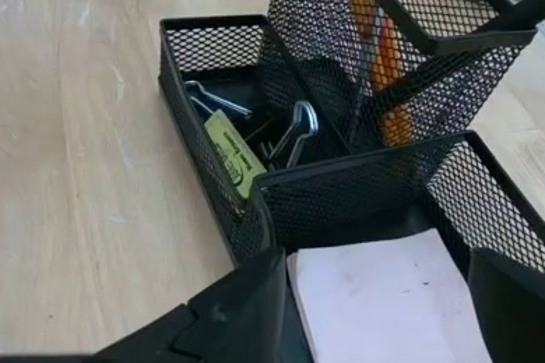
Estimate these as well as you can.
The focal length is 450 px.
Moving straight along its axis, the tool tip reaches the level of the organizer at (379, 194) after 3.5 inches.
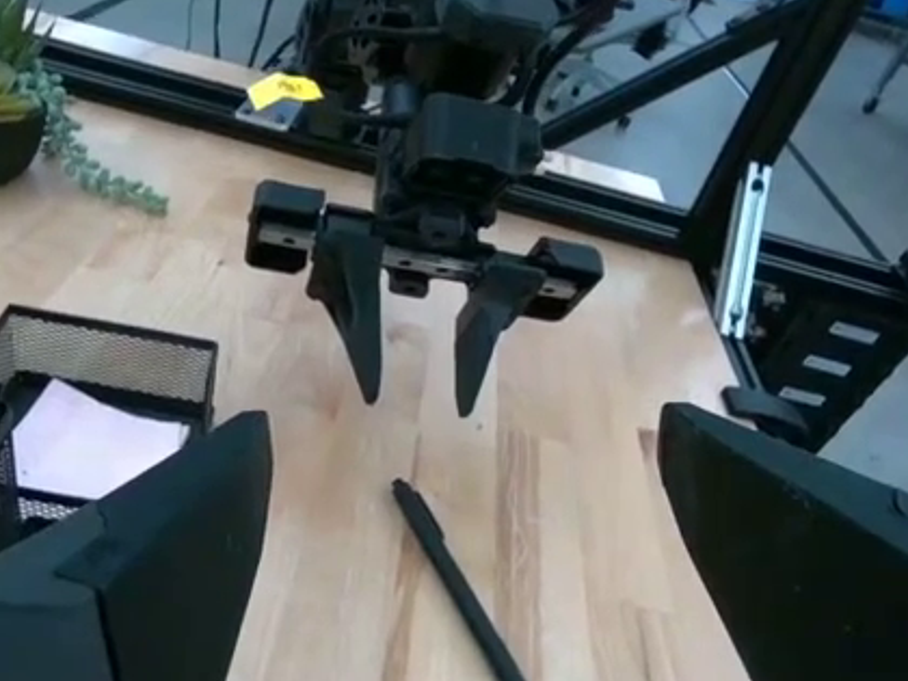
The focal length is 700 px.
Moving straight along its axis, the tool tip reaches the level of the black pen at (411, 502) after 7.7 inches.
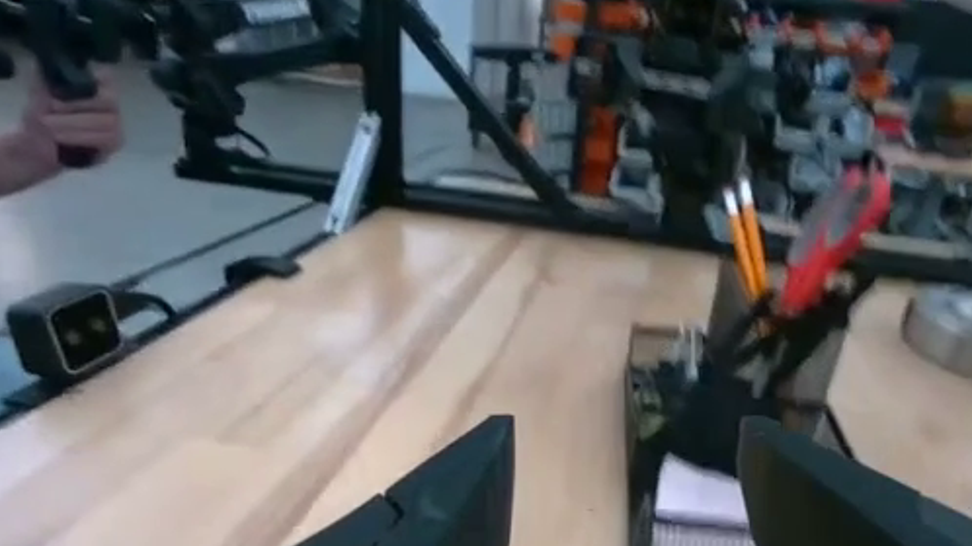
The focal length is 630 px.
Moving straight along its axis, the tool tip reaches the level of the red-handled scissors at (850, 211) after 10.2 inches.
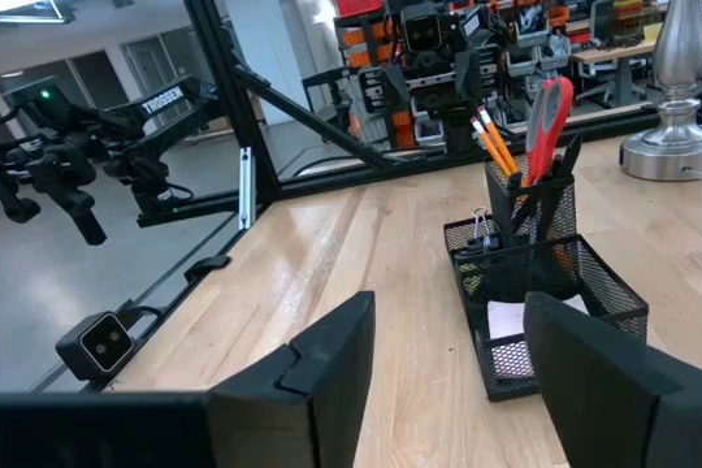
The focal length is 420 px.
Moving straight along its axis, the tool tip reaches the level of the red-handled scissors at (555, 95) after 10.8 inches.
